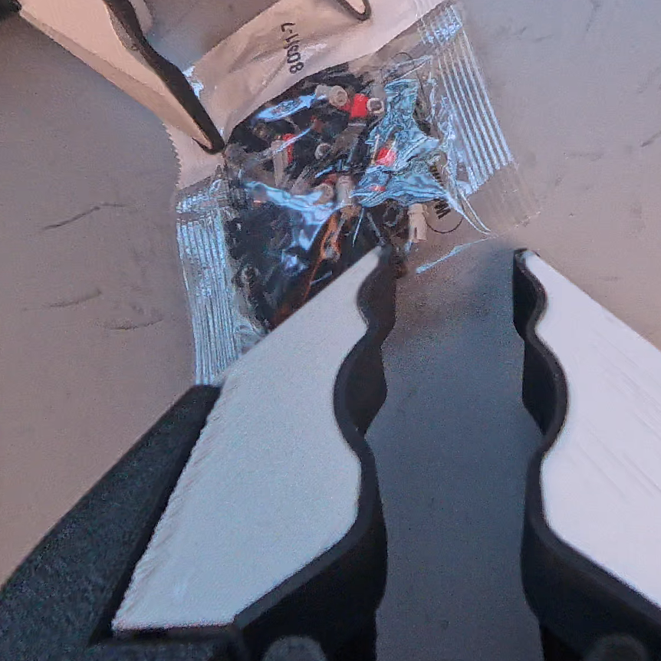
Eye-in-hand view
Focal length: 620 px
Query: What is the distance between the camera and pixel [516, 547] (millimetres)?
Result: I'd say 147 millimetres.
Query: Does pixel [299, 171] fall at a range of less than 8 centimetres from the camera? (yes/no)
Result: no
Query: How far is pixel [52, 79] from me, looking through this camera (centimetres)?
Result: Maybe 32 centimetres.
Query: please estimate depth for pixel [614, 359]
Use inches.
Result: Close to 4 inches.
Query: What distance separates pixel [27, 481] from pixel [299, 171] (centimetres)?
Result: Estimated: 18 centimetres.
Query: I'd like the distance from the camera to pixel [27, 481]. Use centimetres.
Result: Depth: 29 centimetres.
